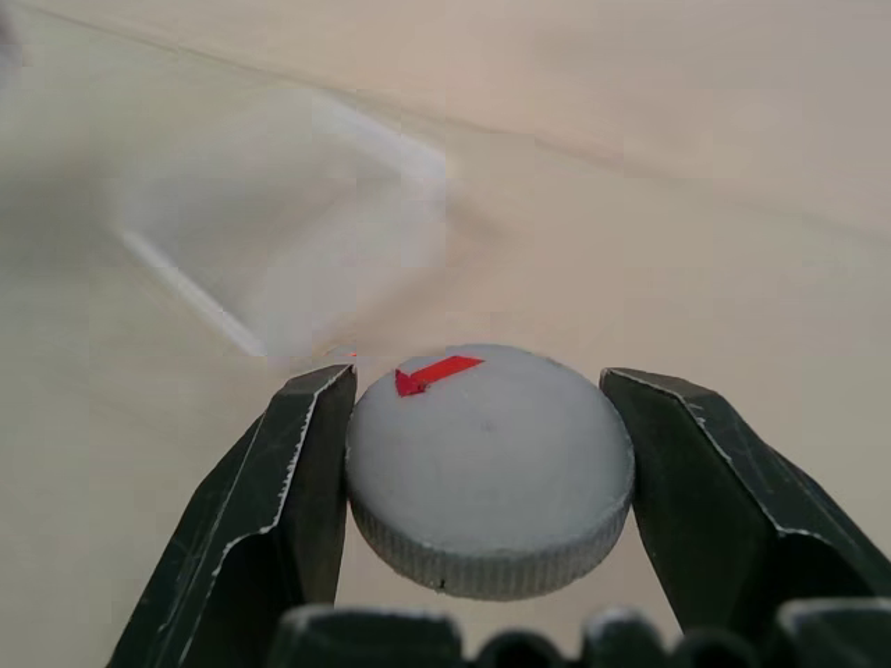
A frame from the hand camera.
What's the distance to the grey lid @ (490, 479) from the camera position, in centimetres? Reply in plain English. From the viewpoint of this photo, the grey lid @ (490, 479) is 7.7 centimetres away.
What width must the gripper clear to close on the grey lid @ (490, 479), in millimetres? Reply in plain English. Measured across, the grey lid @ (490, 479) comes to 43 millimetres.
